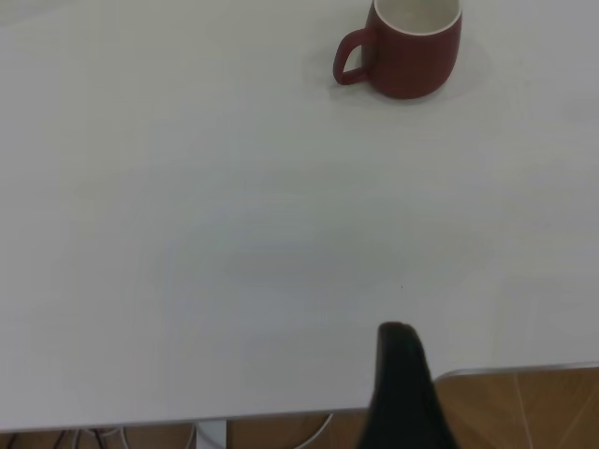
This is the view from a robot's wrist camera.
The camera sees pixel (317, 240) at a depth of 51.2 centimeters.
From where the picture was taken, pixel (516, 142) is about 55.2 centimeters away.
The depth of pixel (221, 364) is 46.5 centimeters.
